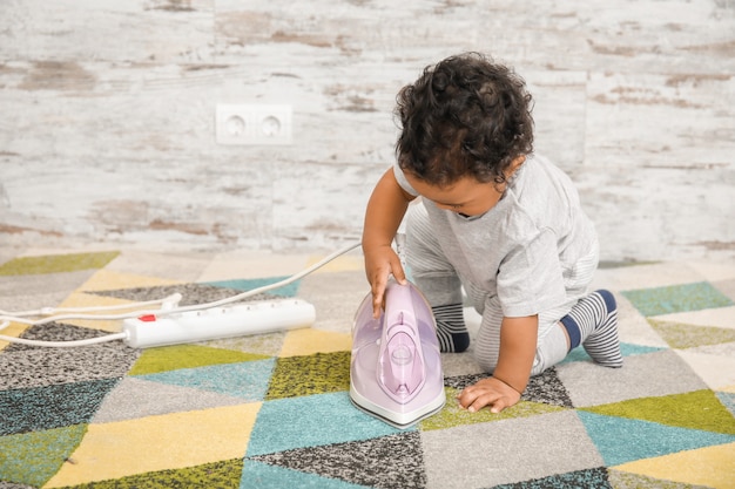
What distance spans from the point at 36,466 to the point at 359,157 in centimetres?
100

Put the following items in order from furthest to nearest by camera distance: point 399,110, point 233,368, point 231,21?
point 231,21
point 233,368
point 399,110

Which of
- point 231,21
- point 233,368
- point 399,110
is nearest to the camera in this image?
point 399,110

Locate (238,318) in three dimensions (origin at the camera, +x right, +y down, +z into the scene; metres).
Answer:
(-0.18, 0.10, 1.15)

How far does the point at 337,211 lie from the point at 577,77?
1.78 ft

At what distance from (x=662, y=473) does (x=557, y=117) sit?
38.7 inches

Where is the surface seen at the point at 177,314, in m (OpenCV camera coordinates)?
(-0.26, 0.10, 1.14)

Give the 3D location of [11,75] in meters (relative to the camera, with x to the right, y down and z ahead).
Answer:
(-0.69, -0.33, 1.61)

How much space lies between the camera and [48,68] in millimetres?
1607

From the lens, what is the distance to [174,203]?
167cm

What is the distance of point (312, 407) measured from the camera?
0.93 m

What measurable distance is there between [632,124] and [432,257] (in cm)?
74

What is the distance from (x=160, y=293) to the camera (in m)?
1.38

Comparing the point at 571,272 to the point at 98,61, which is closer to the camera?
the point at 571,272

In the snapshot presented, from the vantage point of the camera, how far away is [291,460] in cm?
80

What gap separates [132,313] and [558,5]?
1003mm

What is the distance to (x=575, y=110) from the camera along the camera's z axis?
1649mm

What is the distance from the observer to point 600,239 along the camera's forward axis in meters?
1.70

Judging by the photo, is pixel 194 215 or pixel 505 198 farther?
pixel 194 215

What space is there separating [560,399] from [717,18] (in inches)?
40.3

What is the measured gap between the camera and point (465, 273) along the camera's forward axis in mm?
1054

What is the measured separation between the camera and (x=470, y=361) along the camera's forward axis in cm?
109

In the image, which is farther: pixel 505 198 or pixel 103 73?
pixel 103 73
